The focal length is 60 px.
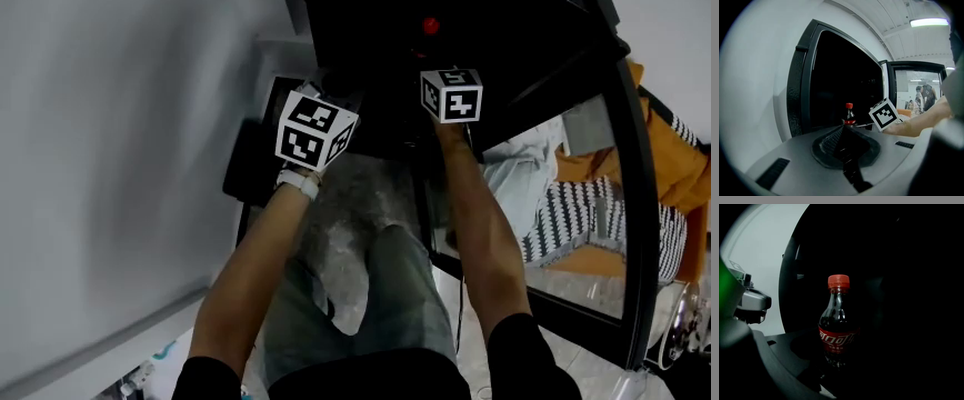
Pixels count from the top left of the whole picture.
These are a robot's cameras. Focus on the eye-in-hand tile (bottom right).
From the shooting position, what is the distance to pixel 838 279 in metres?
0.070
